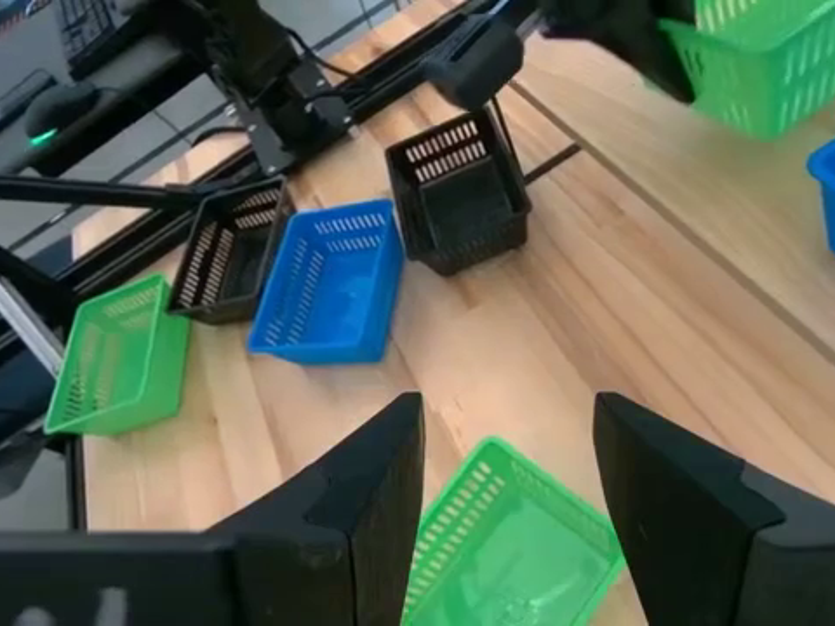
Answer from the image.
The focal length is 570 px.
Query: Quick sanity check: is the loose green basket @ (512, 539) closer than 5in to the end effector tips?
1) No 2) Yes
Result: 1
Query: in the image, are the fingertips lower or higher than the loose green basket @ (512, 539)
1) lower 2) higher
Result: 2
